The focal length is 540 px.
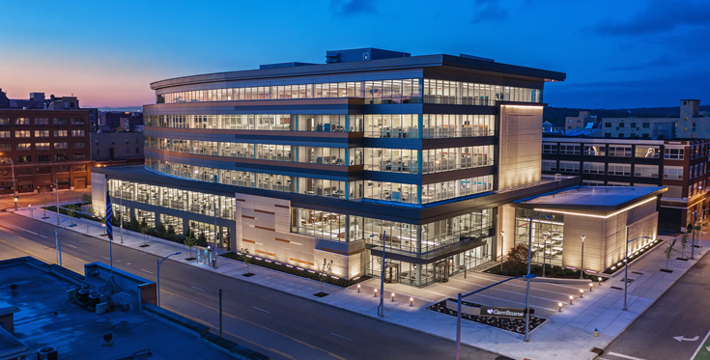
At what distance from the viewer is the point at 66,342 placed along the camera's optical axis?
2700 cm

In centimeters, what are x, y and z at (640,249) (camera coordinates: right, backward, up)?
(3666, -6934, -891)

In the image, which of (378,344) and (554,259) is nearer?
(378,344)

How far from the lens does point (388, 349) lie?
38.6 metres

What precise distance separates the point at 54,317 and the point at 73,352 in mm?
5734

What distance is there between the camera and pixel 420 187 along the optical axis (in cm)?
5574

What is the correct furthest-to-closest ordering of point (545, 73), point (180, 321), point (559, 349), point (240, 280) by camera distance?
point (545, 73) → point (240, 280) → point (559, 349) → point (180, 321)

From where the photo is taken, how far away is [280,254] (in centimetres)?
6298

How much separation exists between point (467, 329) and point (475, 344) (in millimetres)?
2887

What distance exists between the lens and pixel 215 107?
72.6m

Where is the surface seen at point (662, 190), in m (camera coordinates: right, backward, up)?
(41.83, -73.65, -1.44)

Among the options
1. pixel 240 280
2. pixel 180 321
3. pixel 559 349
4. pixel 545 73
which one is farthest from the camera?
pixel 545 73

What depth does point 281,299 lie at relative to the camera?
50.2 metres

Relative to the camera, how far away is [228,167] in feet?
233

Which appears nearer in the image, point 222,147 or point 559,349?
point 559,349

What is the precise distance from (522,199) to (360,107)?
23.8 m

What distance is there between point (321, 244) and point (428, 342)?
2099 centimetres

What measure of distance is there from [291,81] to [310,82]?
9.96 ft

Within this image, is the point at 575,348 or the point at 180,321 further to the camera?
the point at 575,348

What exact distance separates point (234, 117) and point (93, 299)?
41.3 metres

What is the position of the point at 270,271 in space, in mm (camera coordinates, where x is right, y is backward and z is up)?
(-9299, -59884, -10152)

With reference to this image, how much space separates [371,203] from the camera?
56592 mm

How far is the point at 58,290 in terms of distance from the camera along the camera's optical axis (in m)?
35.3
